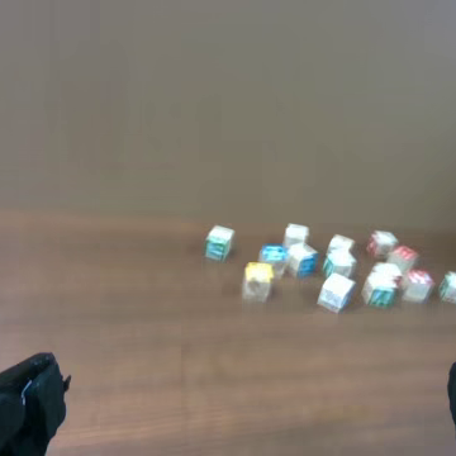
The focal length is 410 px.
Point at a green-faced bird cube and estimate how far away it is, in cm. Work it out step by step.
Pixel: (221, 234)
Endpoints: (214, 258), (222, 226)
Size in pixels = sqrt((222 - 214)^2 + (258 - 226)^2) = 33 px
True size ≈ 4.6 cm
Distance = focal length * true size / size in pixels = 410 * 4.6 / 33 = 57.2 cm
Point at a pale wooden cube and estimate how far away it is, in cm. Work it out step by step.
Pixel: (336, 289)
Endpoints: (329, 310), (341, 277)
Size in pixels = sqrt((341 - 329)^2 + (310 - 277)^2) = 35 px
True size ≈ 4.5 cm
Distance = focal length * true size / size in pixels = 410 * 4.5 / 35 = 52.7 cm
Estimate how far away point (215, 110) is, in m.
0.593
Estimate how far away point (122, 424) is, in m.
0.328
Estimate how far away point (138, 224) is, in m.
0.621
